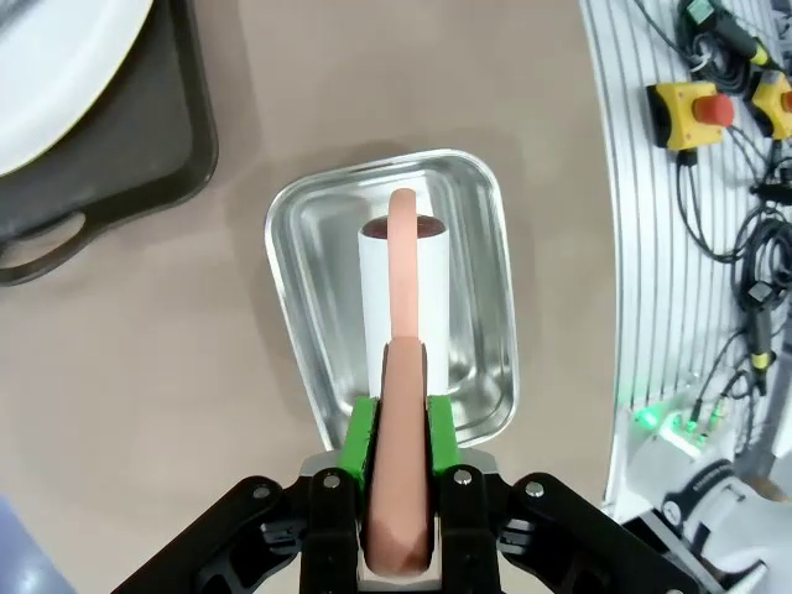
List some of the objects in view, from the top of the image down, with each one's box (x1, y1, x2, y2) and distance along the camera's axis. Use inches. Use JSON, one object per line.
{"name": "black tray", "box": [0, 0, 218, 286], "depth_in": 9.3}
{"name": "metal tray", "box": [265, 150, 519, 449], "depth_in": 10.8}
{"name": "white cylinder", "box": [359, 215, 449, 397], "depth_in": 7.9}

